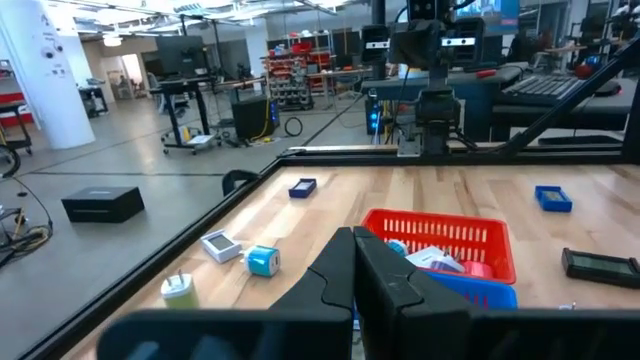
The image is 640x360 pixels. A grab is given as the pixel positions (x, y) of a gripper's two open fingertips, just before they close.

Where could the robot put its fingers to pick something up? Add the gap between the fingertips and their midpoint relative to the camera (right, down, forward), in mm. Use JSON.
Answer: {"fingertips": [[156, 314], [207, 292]], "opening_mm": 53, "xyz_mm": [-151, 130, 348]}

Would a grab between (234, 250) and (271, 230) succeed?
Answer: No

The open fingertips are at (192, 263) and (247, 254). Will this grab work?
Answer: No

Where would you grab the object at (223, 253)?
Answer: [[197, 261], [242, 237]]

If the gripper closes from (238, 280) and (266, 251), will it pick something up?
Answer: Yes

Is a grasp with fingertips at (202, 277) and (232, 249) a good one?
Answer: No

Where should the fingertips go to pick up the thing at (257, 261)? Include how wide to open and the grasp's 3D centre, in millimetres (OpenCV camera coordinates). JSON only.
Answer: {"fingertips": [[239, 260], [286, 274]], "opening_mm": 75, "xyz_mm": [-75, 104, 401]}

